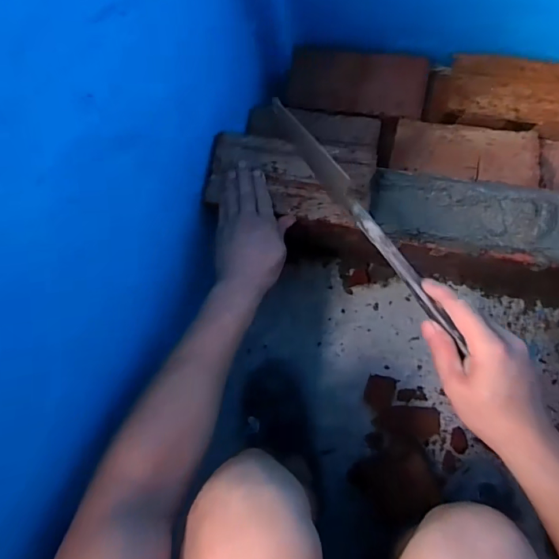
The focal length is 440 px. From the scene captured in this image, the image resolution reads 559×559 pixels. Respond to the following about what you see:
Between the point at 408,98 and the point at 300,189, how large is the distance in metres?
0.281

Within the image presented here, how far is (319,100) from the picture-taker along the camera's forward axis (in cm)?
76.0

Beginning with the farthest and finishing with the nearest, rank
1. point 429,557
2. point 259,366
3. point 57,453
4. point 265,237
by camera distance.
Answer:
point 259,366 > point 265,237 > point 57,453 > point 429,557

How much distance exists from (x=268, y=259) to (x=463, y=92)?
43.8 centimetres

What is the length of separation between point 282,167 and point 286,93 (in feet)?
0.874

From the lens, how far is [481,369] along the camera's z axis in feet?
1.196

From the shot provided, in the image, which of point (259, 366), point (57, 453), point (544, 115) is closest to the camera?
point (57, 453)

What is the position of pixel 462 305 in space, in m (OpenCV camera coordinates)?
(0.157, 0.023, 0.382)

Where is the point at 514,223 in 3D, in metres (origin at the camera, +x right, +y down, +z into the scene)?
(0.305, -0.072, 0.578)

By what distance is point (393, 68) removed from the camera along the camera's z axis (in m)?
0.701

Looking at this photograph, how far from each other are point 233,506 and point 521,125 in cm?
68.8

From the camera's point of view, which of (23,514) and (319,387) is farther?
(319,387)

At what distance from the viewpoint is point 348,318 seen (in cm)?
78.8

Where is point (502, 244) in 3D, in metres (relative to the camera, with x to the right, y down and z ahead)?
(0.291, -0.045, 0.578)

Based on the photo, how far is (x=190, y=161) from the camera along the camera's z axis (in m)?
0.539

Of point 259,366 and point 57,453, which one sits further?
point 259,366

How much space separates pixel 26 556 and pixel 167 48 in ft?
1.516

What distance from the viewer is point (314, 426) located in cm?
76.4

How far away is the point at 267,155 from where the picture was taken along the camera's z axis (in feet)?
1.910

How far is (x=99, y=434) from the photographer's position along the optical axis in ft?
1.349

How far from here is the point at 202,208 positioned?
0.574 meters

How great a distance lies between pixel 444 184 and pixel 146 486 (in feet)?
1.630
